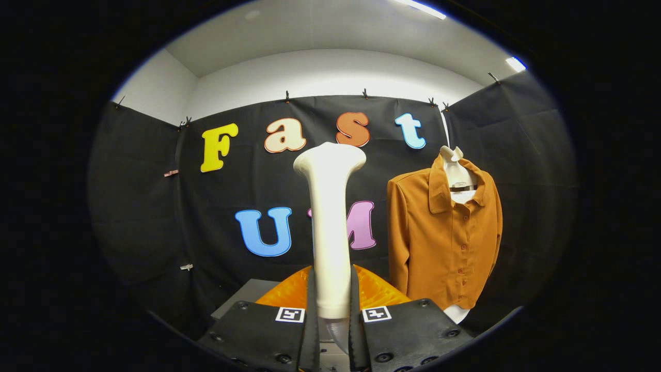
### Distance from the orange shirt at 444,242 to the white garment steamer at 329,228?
16.3 in.

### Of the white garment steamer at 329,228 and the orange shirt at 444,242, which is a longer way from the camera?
The orange shirt.

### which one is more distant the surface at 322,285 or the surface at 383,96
The surface at 383,96.

